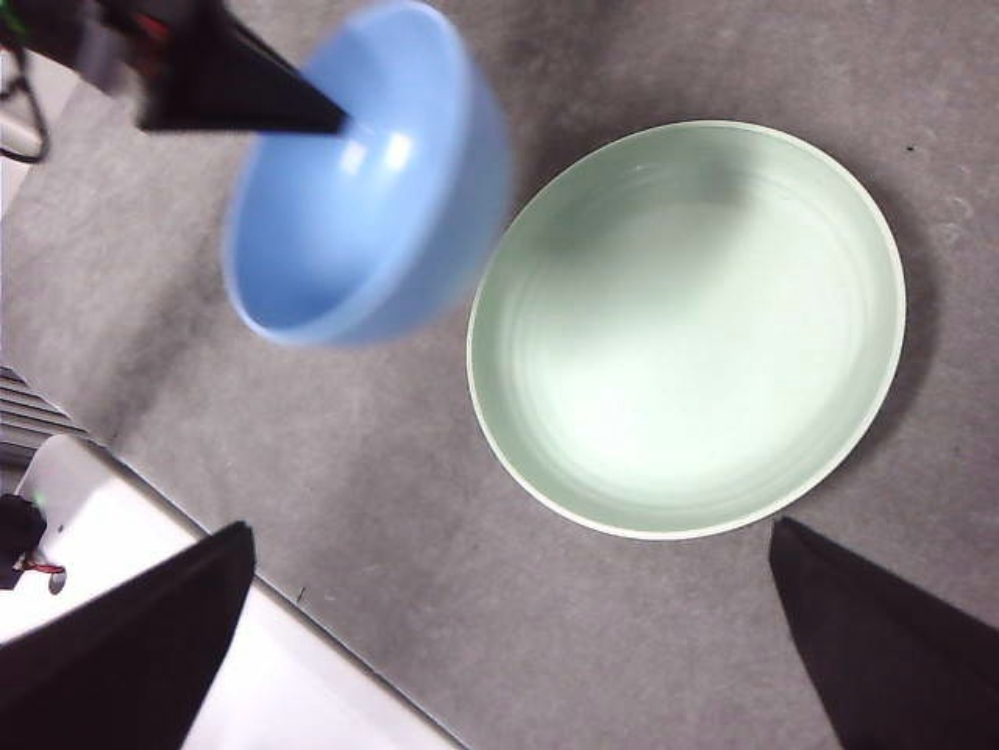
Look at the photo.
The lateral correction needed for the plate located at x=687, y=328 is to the right.
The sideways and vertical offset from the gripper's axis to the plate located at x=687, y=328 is 8 centimetres to the right and 3 centimetres down.
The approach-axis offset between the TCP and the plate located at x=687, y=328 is 22 centimetres.
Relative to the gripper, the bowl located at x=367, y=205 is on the left.
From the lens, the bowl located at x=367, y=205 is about 37 centimetres away.
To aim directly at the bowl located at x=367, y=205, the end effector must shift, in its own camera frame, up.
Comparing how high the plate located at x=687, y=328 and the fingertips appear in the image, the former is higher.
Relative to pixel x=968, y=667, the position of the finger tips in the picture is higher.
